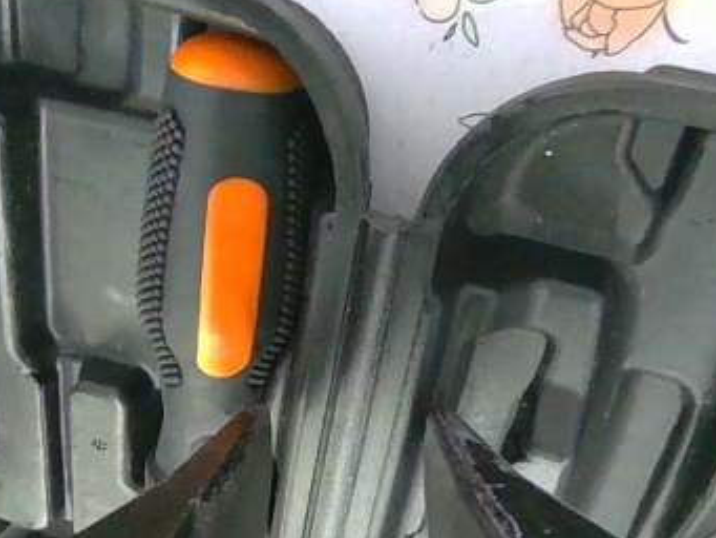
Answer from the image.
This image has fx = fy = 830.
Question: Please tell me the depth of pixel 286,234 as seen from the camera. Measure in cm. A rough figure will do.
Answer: 14 cm

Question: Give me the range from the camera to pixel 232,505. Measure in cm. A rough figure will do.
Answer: 9 cm

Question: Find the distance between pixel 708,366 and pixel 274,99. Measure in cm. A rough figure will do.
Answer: 9 cm

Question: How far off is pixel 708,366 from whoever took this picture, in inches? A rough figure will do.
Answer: 6 in

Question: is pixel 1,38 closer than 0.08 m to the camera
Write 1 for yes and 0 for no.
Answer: 0

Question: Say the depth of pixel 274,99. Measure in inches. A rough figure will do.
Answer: 5 in

